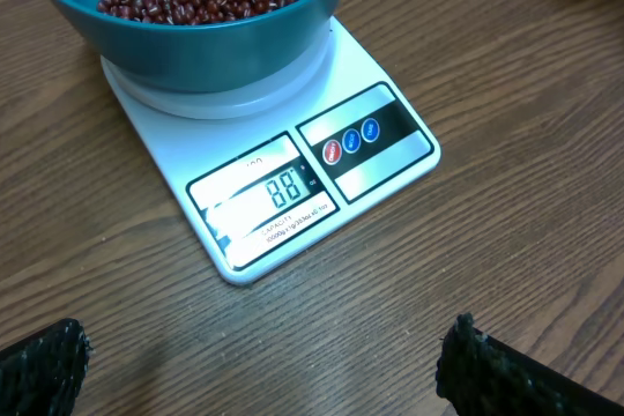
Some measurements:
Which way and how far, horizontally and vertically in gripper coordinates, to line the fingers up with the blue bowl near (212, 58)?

Left: 2.4 centimetres, up: 6.0 centimetres.

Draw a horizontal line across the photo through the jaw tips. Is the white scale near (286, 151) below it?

No.

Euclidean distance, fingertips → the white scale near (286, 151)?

13.7 centimetres.

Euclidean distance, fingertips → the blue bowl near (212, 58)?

12.0 centimetres.

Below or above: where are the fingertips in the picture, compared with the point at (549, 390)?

Above.

